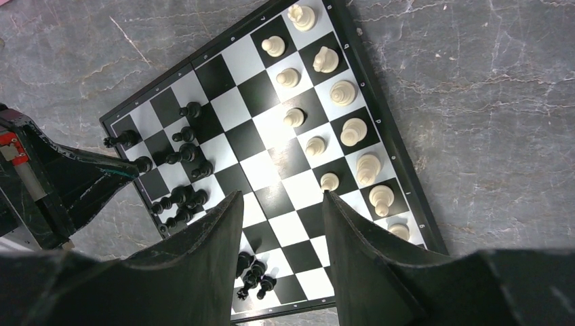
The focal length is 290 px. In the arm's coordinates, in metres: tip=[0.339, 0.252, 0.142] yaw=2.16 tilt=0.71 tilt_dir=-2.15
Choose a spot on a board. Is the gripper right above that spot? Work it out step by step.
Board: pixel (252, 147)
Going straight down, the gripper lands at: (326, 154)
Error right in the image ≈ -0.069 m
Error up in the image ≈ 0.001 m
Image right, in the arm's axes = (cos(yaw), sin(yaw)) = (cos(2.16), sin(2.16)) = (-0.556, 0.831)
Image up, in the arm's axes = (-sin(yaw), cos(yaw)) = (-0.831, -0.556)
Move = error right * image right + error up * image up = -0.069 * (-0.556, 0.831) + 0.001 * (-0.831, -0.556) = (0.038, -0.058) m
Target = tip + move = (0.339, 0.252) + (0.038, -0.058) = (0.377, 0.194) m
Distance to move = sqrt(0.038^2 + (-0.058)^2) = 0.069 m
Lined up (within 0.02 m)? 0.069 >= 0.02, so no
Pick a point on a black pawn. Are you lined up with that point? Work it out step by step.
Black pawn: pixel (186, 135)
Going straight down, the gripper lands at: (326, 154)
Error right in the image ≈ -0.135 m
Error up in the image ≈ 0.012 m
Image right, in the arm's axes = (cos(yaw), sin(yaw)) = (cos(2.16), sin(2.16)) = (-0.556, 0.831)
Image up, in the arm's axes = (-sin(yaw), cos(yaw)) = (-0.831, -0.556)
Move = error right * image right + error up * image up = -0.135 * (-0.556, 0.831) + 0.012 * (-0.831, -0.556) = (0.065, -0.119) m
Target = tip + move = (0.339, 0.252) + (0.065, -0.119) = (0.404, 0.133) m
Distance to move = sqrt(0.065^2 + (-0.119)^2) = 0.136 m
Lined up (within 0.02 m)? 0.136 >= 0.02, so no
